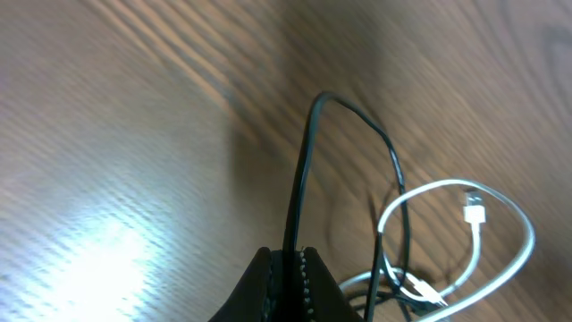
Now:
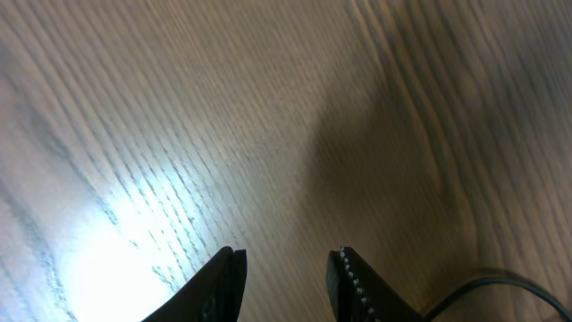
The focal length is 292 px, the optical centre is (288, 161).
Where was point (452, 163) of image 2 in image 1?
[260, 114]
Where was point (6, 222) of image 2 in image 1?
out of view
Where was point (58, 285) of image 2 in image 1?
out of view
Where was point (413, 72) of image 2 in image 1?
[183, 44]
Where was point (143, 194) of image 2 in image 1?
out of view
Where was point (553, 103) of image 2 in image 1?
[329, 28]
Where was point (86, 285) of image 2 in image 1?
out of view
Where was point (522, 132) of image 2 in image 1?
[313, 63]
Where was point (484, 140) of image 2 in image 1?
[282, 83]
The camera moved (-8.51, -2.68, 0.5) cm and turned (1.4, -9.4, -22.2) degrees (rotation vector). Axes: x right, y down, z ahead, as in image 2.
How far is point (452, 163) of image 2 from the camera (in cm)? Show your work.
In image 1: (260, 114)
Lens distortion: small
With the camera's turn undone = (260, 114) rotated by (-1.4, 9.4, 22.2) degrees = (325, 123)
Parallax in x = 325 - 452 = -127 px
Pixels from centre = 325 - 288 = 37 px
Depth = (focal length * move right - pixels from centre * move ahead) / parallax = (292 * (-8.51) - 37 * 0.5) / (-127) = (-2484.92 - 18.5) / (-127) = -2503.42 / (-127) = 19.7 cm
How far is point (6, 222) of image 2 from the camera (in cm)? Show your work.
In image 1: out of view, so can't triangulate
Depth: about 17.5 cm
